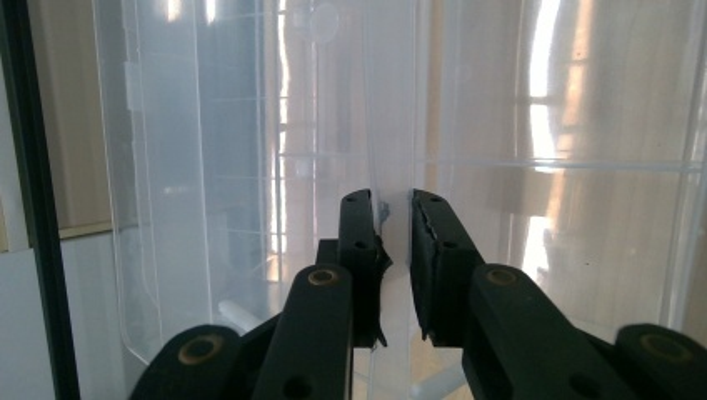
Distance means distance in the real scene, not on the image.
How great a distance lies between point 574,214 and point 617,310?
6.7 cm

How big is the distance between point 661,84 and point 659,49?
19mm

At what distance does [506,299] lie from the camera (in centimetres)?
6.7

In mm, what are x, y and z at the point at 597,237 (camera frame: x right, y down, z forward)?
(158, 25, 233)

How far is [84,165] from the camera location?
3.552 feet

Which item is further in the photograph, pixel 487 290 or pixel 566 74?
pixel 566 74

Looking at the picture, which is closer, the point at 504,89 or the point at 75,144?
the point at 504,89

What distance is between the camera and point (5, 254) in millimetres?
957

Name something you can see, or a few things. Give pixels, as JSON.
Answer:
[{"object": "lid", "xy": [389, 125]}]

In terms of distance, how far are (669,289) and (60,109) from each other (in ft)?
4.42

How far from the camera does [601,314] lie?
0.781ft

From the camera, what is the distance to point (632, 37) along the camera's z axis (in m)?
0.21

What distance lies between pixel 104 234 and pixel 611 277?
51.43 inches

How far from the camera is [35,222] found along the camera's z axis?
75.4cm

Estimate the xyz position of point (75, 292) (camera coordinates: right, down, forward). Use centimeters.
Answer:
(-84.4, 28.4, 108.9)

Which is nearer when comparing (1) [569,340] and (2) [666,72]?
(1) [569,340]

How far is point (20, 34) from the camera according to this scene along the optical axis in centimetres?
70.2

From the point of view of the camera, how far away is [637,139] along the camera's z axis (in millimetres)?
213
